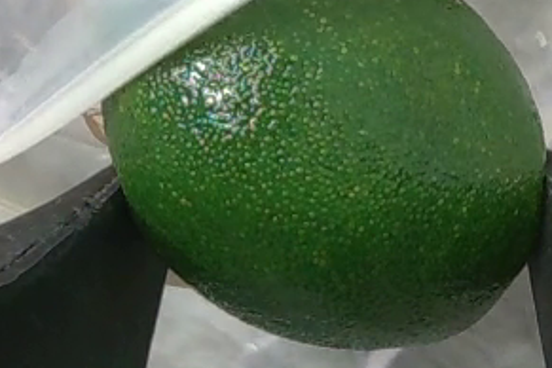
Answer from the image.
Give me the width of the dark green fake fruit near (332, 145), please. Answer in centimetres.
approximately 6.4 centimetres
